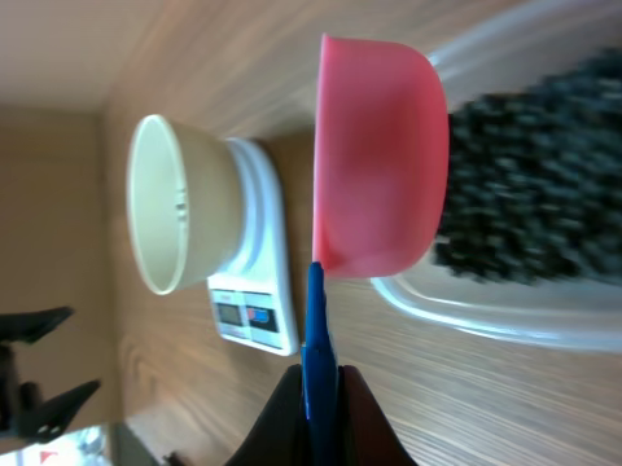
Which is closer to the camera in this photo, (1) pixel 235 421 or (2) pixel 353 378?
(2) pixel 353 378

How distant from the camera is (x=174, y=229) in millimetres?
475

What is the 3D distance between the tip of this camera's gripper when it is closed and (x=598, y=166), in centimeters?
14.3

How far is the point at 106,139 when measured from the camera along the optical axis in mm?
1010

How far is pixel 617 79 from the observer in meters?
0.148

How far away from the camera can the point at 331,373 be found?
77 millimetres

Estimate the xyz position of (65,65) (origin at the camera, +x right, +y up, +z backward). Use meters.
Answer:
(-0.463, 0.317, -0.802)

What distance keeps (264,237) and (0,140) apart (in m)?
0.913

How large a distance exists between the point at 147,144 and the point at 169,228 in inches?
3.72

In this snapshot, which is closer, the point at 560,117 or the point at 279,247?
the point at 560,117

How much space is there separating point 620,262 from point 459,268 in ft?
0.242

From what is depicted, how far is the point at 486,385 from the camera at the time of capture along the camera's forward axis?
24.6cm

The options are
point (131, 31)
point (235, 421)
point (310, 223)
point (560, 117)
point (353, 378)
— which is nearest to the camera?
point (353, 378)

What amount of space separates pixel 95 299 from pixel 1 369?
664 mm

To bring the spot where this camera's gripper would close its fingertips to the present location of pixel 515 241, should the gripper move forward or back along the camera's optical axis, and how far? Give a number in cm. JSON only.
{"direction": "forward", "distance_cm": 10.3}

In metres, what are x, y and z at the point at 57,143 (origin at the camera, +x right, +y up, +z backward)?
(-0.617, 0.220, -1.038)

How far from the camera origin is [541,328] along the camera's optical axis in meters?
0.207

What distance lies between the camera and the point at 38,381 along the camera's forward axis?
0.998m

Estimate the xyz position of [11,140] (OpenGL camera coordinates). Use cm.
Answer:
(-69.5, 21.5, -98.8)

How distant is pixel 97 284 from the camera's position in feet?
3.536

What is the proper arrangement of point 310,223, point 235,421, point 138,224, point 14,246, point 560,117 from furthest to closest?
point 14,246
point 235,421
point 138,224
point 310,223
point 560,117

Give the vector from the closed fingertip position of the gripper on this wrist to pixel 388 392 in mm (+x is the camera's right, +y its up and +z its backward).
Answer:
(55, -85, -218)

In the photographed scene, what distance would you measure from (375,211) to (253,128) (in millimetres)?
354

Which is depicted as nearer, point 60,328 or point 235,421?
point 235,421

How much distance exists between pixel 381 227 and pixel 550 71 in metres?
0.113

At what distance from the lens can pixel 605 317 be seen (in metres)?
0.188

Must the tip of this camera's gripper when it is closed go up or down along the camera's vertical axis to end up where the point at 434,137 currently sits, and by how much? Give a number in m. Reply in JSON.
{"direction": "up", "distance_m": 0.062}
